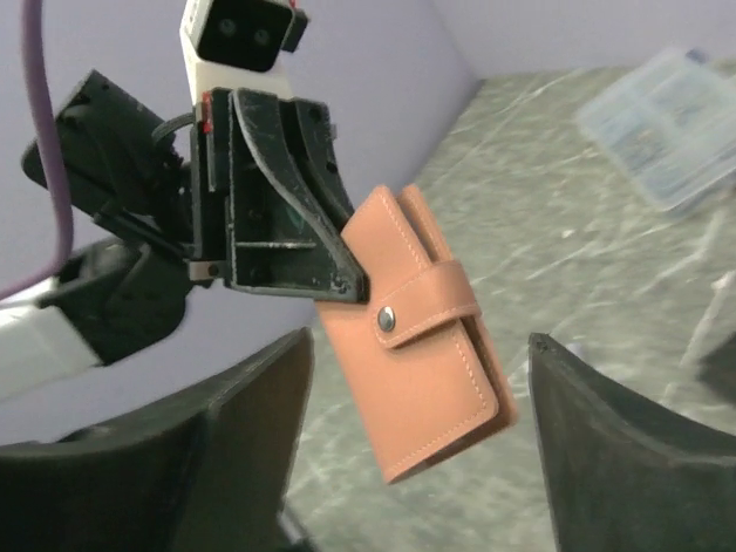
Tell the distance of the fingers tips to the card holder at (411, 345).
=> approx. 5 centimeters
